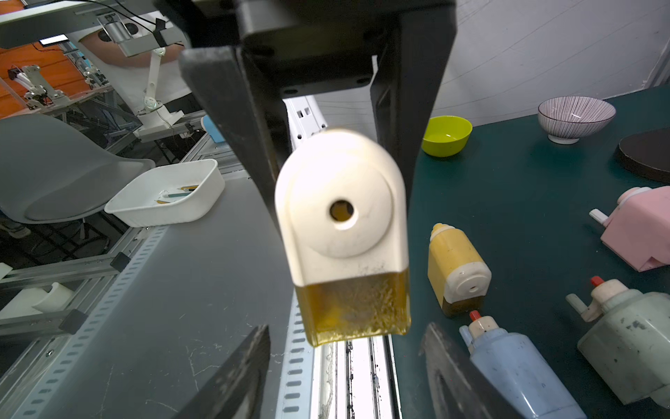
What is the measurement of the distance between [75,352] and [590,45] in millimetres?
1087

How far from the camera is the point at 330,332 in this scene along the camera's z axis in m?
0.09

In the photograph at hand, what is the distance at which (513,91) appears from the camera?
1.837 ft

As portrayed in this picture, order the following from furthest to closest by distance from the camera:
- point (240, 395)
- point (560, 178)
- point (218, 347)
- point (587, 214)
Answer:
point (560, 178)
point (587, 214)
point (218, 347)
point (240, 395)

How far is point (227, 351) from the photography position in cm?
31.5

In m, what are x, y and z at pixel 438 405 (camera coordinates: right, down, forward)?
(0.033, 0.066, 0.083)

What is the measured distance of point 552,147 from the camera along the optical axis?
0.50 meters

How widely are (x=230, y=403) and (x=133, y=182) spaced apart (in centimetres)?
75.6

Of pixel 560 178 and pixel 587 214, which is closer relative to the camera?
pixel 587 214

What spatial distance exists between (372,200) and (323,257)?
0.086ft

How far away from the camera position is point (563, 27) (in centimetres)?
48.6

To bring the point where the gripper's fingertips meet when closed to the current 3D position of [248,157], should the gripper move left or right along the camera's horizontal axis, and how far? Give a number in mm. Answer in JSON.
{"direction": "left", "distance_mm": 37}

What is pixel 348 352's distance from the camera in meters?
0.29

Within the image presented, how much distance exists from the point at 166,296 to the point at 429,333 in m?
0.47

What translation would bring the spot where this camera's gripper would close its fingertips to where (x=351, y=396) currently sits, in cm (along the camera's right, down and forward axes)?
(0.7, 14.7, 16.4)

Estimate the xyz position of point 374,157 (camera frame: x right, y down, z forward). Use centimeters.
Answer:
(0.9, -1.4, 7.3)

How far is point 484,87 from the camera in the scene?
55.5cm

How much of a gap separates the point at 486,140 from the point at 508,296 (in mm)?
379

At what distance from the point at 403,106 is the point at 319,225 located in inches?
1.97

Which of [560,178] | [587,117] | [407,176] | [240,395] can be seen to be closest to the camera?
[240,395]

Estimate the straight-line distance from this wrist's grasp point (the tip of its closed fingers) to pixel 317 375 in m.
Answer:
0.23

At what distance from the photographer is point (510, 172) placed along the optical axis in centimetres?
46.5

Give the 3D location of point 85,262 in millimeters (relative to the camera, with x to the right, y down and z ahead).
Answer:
(-536, 112, 487)

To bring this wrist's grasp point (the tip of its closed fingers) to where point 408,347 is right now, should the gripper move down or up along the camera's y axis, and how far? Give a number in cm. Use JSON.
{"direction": "down", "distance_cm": 11.1}

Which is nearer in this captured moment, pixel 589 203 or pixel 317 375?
pixel 317 375

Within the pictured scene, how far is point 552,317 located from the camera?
0.28 metres
